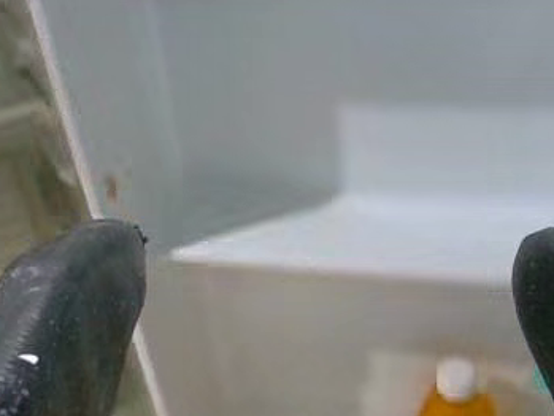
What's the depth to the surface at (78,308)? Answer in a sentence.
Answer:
Relative to the camera, the surface at (78,308) sits at a depth of 7.3 cm.
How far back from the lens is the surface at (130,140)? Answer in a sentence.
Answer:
The surface at (130,140) appears at a camera distance of 43.8 cm.
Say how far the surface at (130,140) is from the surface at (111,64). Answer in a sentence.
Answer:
The distance of the surface at (130,140) from the surface at (111,64) is about 5.4 cm.
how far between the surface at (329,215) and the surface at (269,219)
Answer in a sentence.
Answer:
The surface at (269,219) lies at a distance from the surface at (329,215) of about 4.2 cm.
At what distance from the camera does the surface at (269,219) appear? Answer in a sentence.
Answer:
Along the camera's viewing axis, the surface at (269,219) is 45.5 cm out.
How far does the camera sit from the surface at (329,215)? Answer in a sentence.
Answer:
The estimated depth of the surface at (329,215) from the camera is 45.0 cm.
